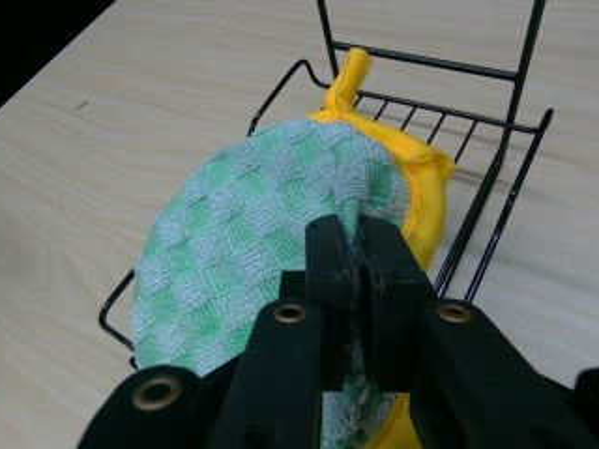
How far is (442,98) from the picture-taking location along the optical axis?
0.275m

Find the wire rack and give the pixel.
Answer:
(485, 199)

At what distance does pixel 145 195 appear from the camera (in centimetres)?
30.7

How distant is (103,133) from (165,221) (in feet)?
0.819

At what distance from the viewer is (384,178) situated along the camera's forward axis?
128mm

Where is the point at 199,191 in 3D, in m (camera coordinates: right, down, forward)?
(-0.038, -0.012, 0.155)

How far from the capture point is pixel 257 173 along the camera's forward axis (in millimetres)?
144

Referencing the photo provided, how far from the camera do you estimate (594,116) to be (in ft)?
0.774

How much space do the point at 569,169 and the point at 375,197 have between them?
16.2cm

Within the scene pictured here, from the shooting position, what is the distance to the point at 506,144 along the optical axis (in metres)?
0.225

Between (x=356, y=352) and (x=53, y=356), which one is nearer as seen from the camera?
(x=356, y=352)

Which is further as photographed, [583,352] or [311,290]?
[583,352]

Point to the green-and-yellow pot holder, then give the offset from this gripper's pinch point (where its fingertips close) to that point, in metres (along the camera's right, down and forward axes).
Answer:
(274, 232), offset (-0.020, -0.004, 0.015)

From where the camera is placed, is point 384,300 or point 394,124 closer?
point 384,300

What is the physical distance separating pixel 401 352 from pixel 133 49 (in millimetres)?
445

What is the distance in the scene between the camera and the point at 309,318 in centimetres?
7.1

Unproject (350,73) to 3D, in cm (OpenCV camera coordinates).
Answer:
(2.1, -6.2, 16.7)

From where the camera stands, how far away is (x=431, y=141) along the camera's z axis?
256 millimetres

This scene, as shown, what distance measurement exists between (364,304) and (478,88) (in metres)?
0.239
